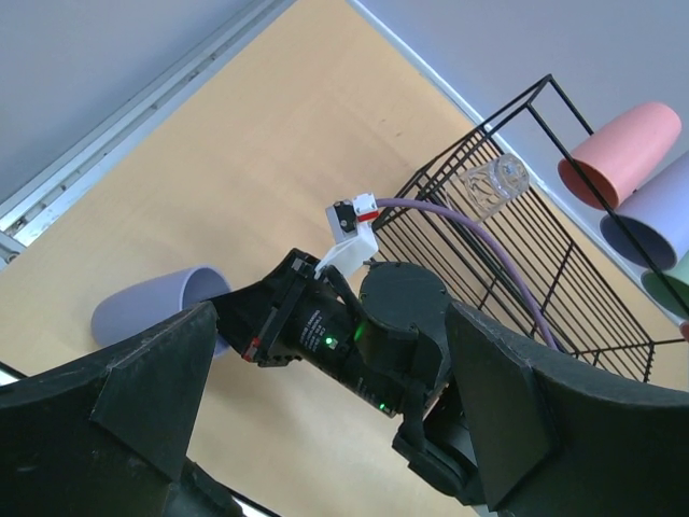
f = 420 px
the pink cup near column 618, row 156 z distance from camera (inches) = 16
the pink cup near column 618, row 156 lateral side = right
